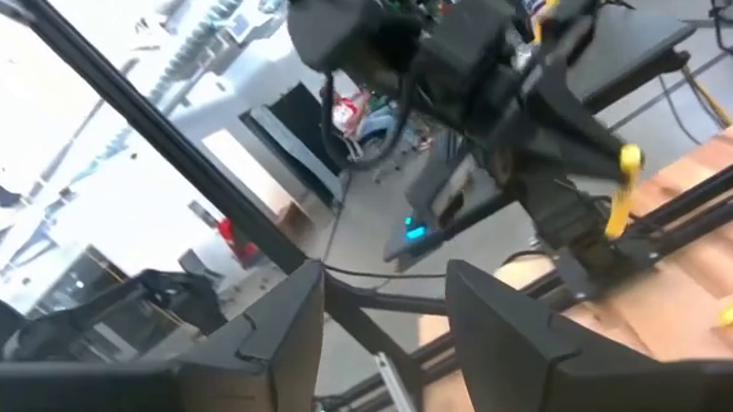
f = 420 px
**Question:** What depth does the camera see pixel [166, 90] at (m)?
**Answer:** 5.024

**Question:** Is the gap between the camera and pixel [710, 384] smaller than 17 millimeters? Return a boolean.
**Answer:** false

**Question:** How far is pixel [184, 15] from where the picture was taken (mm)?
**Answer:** 4688

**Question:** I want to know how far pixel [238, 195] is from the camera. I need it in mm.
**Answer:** 616

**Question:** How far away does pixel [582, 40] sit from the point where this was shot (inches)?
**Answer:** 11.4

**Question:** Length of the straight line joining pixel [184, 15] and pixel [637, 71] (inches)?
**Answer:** 200.6

